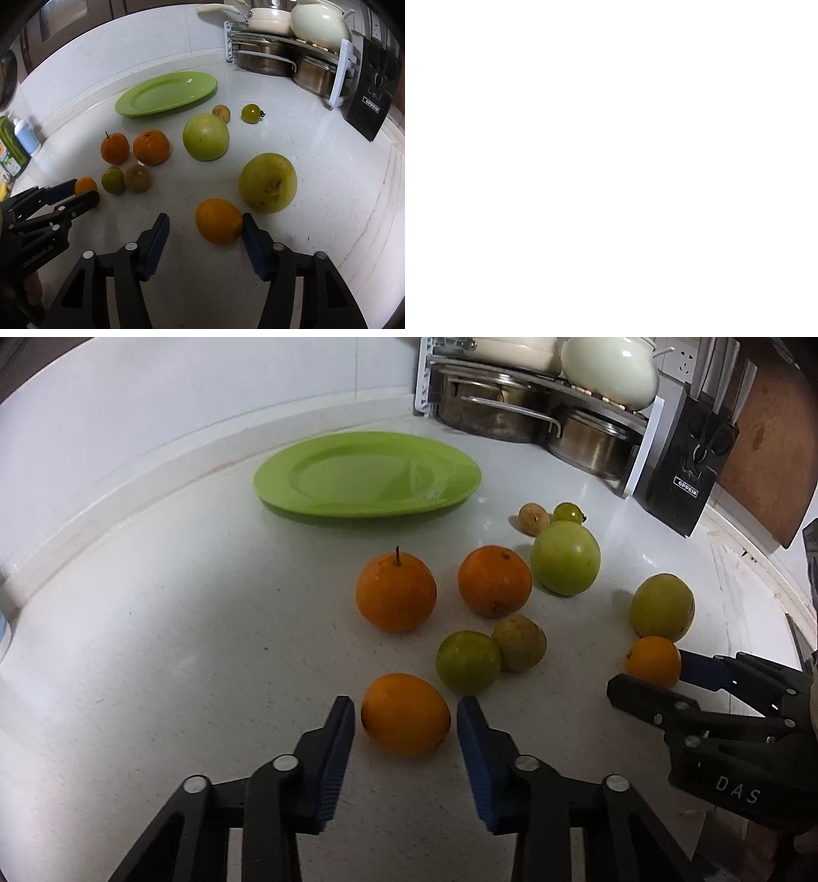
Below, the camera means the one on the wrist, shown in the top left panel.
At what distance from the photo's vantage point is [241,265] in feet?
0.336

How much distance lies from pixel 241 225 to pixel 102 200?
151 mm

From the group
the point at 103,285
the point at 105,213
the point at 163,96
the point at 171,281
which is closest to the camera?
the point at 103,285

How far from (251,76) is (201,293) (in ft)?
1.468

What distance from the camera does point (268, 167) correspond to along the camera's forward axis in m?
0.100

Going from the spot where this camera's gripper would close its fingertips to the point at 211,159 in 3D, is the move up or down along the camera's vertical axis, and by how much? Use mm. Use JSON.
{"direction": "up", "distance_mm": 52}

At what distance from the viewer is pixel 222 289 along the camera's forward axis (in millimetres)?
92

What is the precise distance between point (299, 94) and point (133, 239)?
39.8 centimetres

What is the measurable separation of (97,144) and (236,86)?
299mm

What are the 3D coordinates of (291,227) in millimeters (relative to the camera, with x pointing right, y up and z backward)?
(76, -46, -115)

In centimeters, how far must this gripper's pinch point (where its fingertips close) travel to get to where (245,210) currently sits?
3.5

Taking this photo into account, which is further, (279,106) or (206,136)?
(279,106)

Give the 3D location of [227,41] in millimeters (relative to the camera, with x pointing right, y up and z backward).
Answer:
(74, 439, -373)

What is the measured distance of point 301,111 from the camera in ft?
0.744

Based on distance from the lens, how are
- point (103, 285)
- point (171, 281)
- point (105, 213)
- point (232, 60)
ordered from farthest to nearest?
1. point (232, 60)
2. point (105, 213)
3. point (171, 281)
4. point (103, 285)

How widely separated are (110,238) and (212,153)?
0.432 ft

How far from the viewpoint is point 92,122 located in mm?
282

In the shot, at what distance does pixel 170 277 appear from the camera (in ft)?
0.330

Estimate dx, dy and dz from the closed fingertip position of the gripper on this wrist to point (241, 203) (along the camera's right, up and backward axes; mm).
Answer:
(32, 11, -6)

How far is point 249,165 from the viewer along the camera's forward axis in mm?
114

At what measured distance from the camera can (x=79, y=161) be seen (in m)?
0.201

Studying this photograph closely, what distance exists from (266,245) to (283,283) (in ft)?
0.093

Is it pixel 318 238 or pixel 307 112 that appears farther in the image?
pixel 307 112

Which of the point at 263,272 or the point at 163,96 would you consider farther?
the point at 163,96

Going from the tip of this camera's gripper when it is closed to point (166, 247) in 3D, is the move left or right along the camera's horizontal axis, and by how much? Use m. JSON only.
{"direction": "left", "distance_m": 0.033}

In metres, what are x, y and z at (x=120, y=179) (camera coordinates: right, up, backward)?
(-0.087, -0.005, -0.144)

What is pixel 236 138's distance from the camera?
0.189 m
